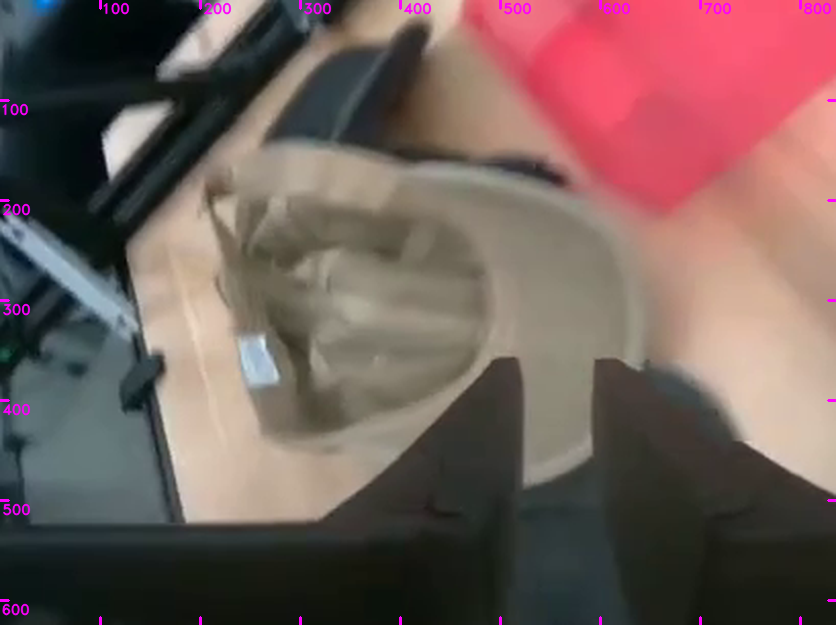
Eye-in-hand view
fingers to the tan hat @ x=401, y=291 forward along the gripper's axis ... 25 centimeters
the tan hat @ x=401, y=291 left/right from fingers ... Left: 7 centimeters
